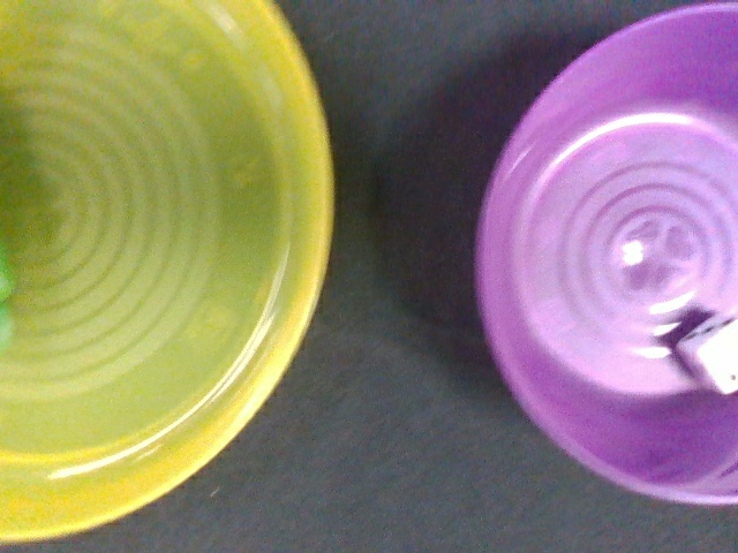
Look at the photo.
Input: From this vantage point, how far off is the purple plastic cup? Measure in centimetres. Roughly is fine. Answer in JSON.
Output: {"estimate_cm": 22}
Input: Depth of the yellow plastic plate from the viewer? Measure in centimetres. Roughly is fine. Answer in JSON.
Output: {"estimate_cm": 22}
